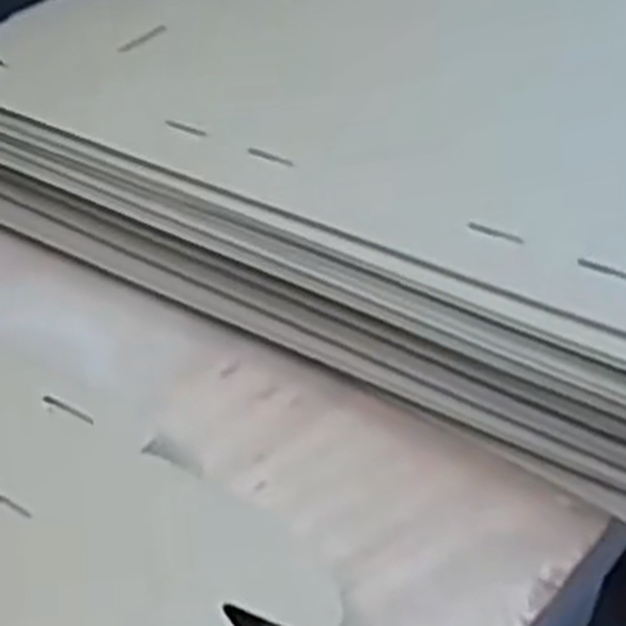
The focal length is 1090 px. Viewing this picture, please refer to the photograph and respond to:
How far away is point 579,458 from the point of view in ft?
1.67

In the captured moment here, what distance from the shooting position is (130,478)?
1.538ft

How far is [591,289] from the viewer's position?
0.53 metres

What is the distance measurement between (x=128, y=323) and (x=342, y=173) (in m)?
0.14

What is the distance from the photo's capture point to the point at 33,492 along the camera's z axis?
1.507 feet

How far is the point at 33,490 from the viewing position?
46.0cm

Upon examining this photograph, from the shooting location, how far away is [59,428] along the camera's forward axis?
49.0 cm

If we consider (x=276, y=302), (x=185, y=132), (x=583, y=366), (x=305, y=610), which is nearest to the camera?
(x=305, y=610)

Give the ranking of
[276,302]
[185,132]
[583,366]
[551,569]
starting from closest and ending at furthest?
1. [551,569]
2. [583,366]
3. [276,302]
4. [185,132]

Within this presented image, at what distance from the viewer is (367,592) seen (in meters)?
0.45

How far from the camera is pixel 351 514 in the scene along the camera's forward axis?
49.2 cm

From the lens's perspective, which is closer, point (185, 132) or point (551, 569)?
point (551, 569)

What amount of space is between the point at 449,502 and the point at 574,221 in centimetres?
16.5

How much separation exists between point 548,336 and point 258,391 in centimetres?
14.9

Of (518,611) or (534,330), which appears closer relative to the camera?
(518,611)

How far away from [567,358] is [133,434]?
20.7 centimetres

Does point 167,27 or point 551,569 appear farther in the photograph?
point 167,27

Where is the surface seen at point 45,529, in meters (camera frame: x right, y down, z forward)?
(-0.110, 0.089, 0.445)

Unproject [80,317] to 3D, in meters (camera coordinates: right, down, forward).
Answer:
(-0.126, 0.002, 0.586)

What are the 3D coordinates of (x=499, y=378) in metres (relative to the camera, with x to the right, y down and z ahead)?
(0.091, 0.032, 0.532)

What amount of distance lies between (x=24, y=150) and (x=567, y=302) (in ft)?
1.09

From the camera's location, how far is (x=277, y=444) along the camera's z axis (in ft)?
1.74

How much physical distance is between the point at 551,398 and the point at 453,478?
6.0 cm
